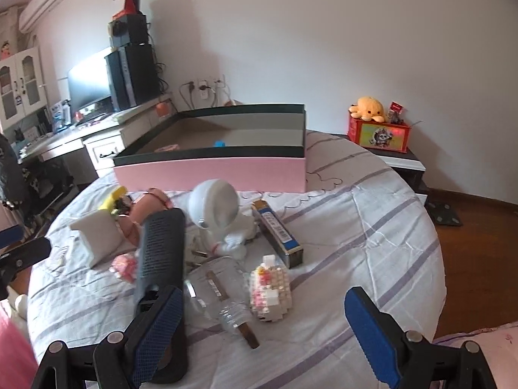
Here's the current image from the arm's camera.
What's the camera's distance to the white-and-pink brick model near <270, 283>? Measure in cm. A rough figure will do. 15 centimetres
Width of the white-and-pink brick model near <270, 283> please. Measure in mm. 27 millimetres
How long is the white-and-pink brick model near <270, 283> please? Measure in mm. 47 millimetres
